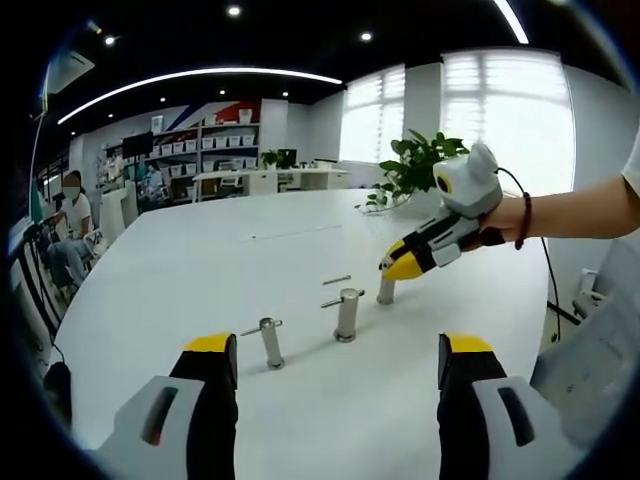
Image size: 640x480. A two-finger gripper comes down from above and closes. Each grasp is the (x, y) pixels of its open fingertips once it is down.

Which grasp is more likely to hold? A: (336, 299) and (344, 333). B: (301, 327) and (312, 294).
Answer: A

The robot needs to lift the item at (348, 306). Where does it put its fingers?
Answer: [[304, 319], [380, 310]]

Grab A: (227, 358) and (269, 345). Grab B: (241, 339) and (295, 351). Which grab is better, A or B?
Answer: B

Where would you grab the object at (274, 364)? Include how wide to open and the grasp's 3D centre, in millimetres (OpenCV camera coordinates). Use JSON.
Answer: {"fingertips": [[250, 352], [289, 336]], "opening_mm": 43, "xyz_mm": [-60, 95, 177]}

